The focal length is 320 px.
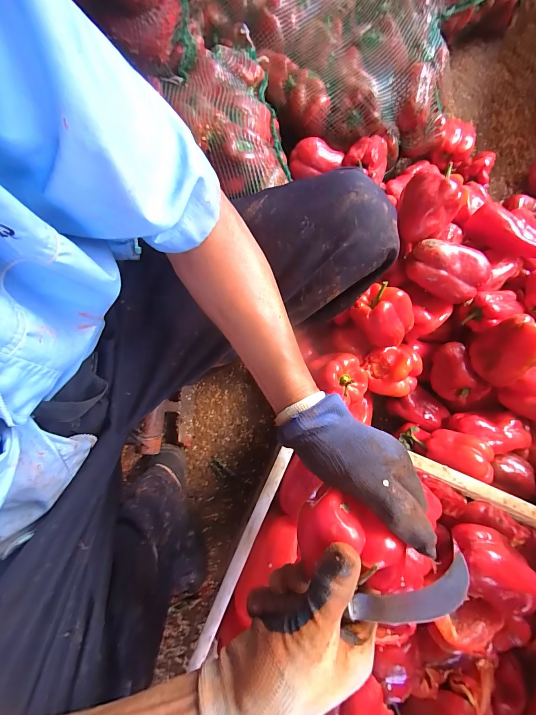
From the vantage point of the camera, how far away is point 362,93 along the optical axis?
2.028 feet

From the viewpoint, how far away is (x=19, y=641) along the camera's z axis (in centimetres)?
28.5

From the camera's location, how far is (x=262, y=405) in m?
0.704

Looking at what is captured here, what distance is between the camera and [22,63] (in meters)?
0.165

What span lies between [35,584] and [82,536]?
5.1 cm

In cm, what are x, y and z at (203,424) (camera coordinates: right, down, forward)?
(-13.6, 14.1, 67.2)

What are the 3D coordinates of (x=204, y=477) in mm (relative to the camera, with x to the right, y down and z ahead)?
(-129, 243, 655)

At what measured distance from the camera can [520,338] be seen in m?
0.479

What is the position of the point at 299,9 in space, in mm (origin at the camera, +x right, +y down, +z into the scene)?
(73, -802, 711)

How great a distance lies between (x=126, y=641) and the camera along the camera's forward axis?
0.328 metres

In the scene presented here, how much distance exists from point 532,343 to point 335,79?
642 millimetres

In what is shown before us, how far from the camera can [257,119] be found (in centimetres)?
56.1

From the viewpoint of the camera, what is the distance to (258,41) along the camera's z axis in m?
0.704

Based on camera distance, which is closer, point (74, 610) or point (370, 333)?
point (74, 610)

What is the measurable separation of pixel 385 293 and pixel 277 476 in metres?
0.332

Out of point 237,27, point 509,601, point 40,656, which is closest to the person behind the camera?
point 40,656

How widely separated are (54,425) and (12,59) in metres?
0.281

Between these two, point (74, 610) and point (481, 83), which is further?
point (481, 83)

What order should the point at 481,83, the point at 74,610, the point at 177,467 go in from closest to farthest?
the point at 74,610, the point at 177,467, the point at 481,83

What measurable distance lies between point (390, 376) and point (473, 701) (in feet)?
1.399

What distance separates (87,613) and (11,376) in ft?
0.884

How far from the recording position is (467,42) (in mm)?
943
